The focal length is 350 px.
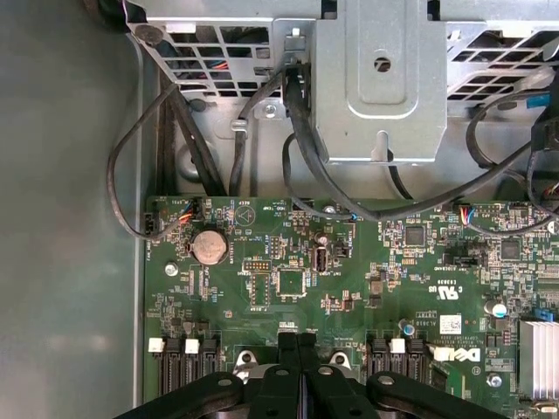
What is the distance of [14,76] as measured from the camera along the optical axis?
0.112 meters

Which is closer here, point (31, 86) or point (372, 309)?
point (31, 86)

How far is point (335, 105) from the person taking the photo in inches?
4.99

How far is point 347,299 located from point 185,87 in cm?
15.7

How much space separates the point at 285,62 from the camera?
164 mm

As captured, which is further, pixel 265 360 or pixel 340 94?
pixel 265 360

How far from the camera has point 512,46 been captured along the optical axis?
0.147 metres

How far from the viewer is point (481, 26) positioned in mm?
131

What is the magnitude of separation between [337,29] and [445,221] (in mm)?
134

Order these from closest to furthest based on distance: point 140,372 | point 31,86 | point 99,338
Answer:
point 31,86, point 99,338, point 140,372

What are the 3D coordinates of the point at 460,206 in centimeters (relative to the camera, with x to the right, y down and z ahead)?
(10.1, -0.4, 19.0)

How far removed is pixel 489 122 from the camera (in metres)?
0.223

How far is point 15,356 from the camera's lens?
11.2cm

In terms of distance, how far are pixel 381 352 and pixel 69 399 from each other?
0.507ft

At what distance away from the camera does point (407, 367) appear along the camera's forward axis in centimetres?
19.9

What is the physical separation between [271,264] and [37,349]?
12.0 cm

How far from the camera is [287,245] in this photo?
0.684ft

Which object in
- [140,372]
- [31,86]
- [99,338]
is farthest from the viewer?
[140,372]

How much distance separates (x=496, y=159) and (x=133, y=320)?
9.70 inches

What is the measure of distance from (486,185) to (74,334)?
0.789 feet

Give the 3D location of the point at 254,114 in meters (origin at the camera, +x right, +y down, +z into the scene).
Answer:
(-0.015, -0.063, 0.222)

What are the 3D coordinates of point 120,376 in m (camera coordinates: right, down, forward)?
(-0.084, 0.088, 0.184)

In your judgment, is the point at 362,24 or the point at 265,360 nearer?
the point at 362,24
